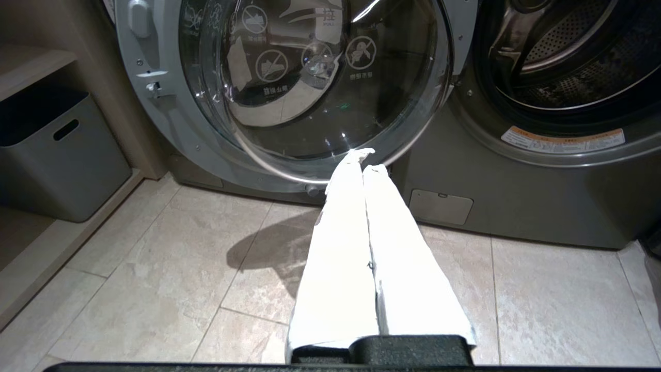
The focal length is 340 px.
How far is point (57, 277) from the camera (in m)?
0.895
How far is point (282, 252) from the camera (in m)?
0.933
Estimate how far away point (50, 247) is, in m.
0.921
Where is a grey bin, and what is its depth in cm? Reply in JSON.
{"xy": [65, 169], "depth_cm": 87.0}
